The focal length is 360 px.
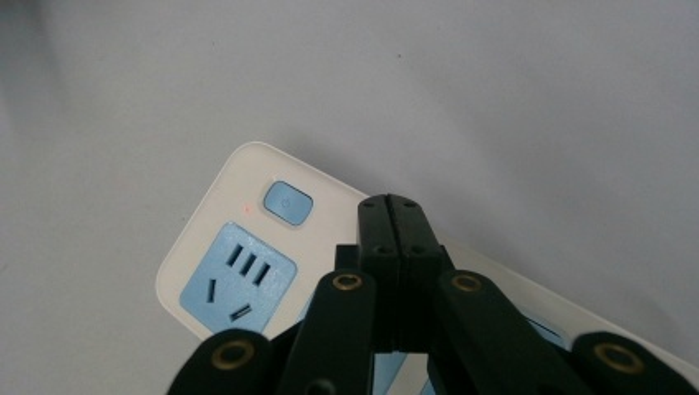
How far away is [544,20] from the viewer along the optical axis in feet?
0.490

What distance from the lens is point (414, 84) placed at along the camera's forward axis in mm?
157

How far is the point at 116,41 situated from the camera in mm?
217

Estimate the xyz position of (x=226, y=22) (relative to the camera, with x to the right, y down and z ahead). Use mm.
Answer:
(-68, -97, 197)

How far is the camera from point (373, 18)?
0.564 feet

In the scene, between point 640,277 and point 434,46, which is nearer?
point 640,277

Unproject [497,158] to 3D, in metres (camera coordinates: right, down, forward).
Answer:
(0.058, -0.015, 0.139)

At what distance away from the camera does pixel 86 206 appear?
0.616 ft

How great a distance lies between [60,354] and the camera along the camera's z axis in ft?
0.550

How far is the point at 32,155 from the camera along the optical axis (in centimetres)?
20.9

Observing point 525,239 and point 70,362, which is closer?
point 525,239

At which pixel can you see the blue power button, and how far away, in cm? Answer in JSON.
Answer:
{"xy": [286, 201], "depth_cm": 12.6}

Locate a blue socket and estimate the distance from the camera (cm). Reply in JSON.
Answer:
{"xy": [236, 278], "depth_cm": 12.2}

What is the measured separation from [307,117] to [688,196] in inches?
5.75

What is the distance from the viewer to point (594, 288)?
119 mm

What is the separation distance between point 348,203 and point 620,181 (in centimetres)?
9.7

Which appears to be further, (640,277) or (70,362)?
(70,362)

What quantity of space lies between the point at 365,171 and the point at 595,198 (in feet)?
0.281

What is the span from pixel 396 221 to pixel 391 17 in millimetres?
124
